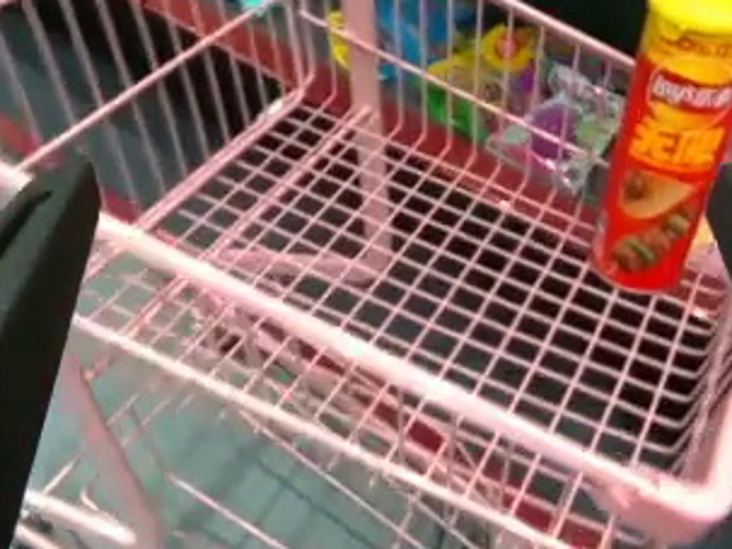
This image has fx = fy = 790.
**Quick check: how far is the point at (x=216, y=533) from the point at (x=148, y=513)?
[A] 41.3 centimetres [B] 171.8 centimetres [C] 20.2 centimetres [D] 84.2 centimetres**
A

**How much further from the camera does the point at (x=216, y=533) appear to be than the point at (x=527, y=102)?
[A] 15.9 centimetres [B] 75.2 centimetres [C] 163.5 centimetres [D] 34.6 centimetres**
A

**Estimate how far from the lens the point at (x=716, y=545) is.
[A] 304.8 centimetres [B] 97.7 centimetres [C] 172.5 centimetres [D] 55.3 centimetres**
B

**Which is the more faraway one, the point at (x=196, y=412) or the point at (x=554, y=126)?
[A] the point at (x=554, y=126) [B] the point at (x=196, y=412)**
B

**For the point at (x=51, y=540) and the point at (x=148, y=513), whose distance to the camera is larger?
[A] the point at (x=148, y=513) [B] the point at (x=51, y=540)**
B

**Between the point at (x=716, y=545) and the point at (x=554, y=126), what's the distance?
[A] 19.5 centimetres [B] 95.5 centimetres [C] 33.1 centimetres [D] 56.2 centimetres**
D

